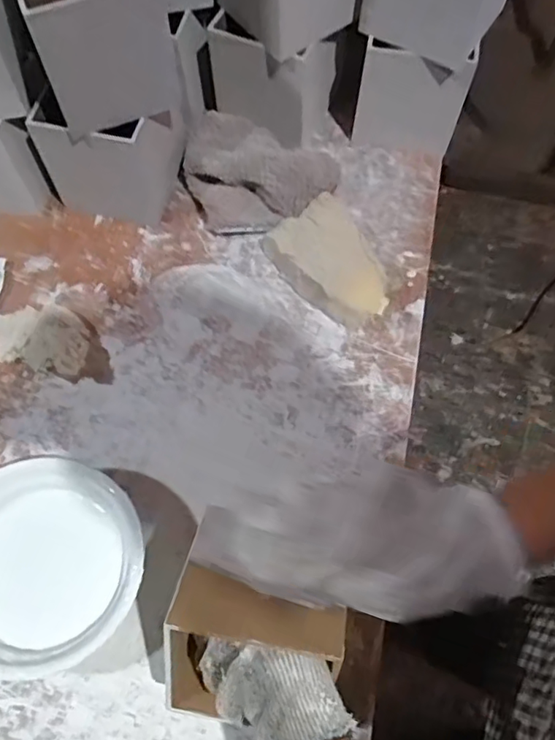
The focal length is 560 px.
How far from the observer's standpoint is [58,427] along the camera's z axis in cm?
53.8

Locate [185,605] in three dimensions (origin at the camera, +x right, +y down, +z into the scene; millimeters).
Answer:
(-57, 146, 322)

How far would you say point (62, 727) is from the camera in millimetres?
410

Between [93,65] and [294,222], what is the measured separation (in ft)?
0.724

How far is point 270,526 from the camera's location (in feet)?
1.193

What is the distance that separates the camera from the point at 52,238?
2.130 ft

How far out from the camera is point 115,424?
54.0cm

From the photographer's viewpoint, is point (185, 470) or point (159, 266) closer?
point (185, 470)

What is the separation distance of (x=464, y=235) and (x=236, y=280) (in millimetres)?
1086

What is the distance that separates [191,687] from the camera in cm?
37.4

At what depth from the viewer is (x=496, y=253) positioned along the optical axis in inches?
60.70

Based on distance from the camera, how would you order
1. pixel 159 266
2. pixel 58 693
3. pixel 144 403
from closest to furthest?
pixel 58 693
pixel 144 403
pixel 159 266

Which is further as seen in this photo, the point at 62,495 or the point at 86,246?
the point at 86,246

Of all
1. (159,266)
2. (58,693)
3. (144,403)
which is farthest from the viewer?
(159,266)

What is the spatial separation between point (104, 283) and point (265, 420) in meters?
0.239

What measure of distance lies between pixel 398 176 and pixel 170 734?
622mm

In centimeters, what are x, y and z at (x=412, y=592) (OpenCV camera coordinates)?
(7.6, 12.5, 29.7)

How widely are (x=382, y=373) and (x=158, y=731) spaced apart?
384 mm

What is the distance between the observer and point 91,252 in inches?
25.30

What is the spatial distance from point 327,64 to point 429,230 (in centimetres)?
21.5

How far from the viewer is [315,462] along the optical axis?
1.704ft

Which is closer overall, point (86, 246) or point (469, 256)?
point (86, 246)

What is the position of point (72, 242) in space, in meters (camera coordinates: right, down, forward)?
(-0.229, -0.136, 0.648)
